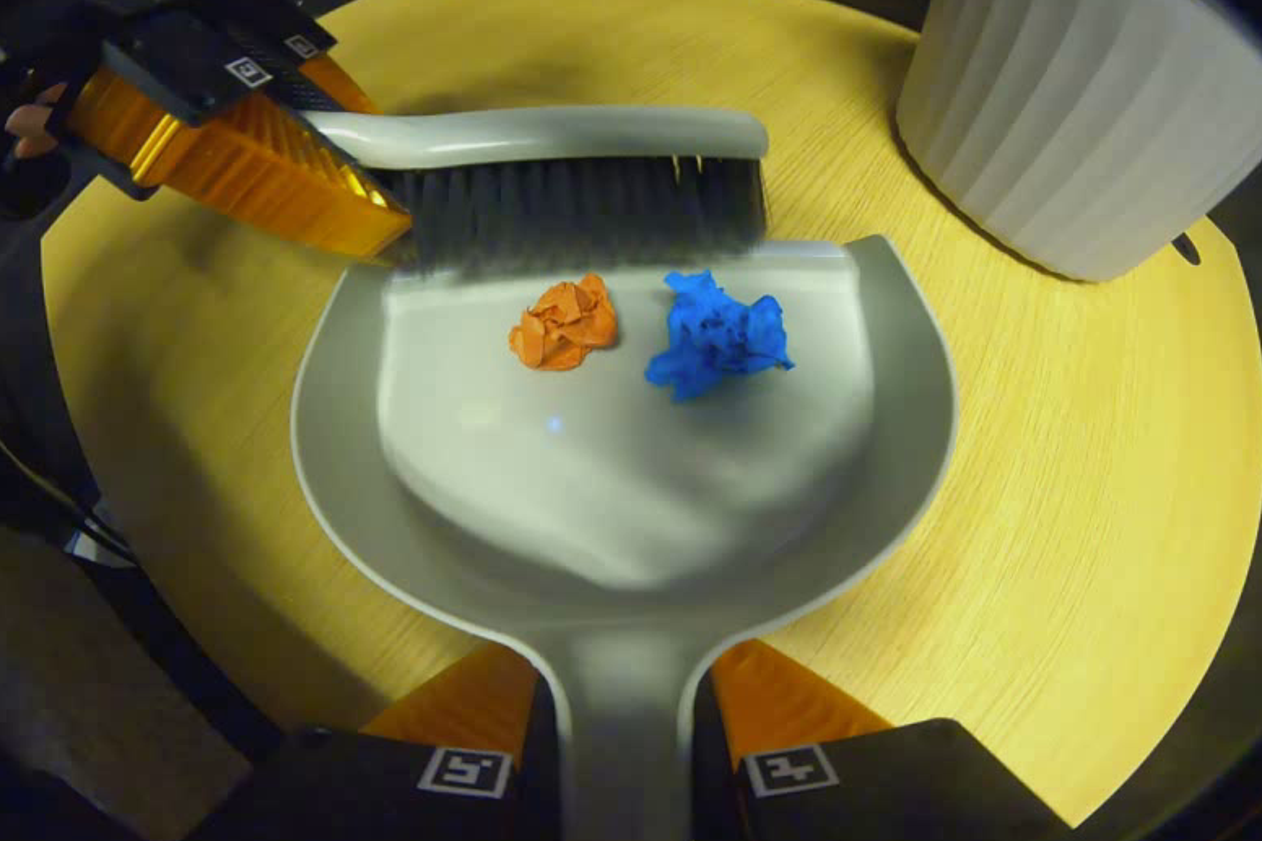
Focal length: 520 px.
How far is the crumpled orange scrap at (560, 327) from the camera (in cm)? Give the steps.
Real span ~ 4.1 cm
Edge pixels: (516, 354), (609, 300)
Span in pixels = sqrt((609 - 516)**2 + (354 - 300)**2) = 108 px
Distance from the camera = focal length * real span / span in pixels = 520 * 4.1 / 108 = 19.7 cm
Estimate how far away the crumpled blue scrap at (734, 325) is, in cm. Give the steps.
Real span ~ 4.3 cm
Edge pixels: (668, 339), (783, 316)
Span in pixels = sqrt((783 - 668)**2 + (339 - 316)**2) = 117 px
Distance from the camera = focal length * real span / span in pixels = 520 * 4.3 / 117 = 19.1 cm
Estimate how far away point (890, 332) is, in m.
0.17
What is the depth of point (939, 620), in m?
0.17
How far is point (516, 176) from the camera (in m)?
0.16
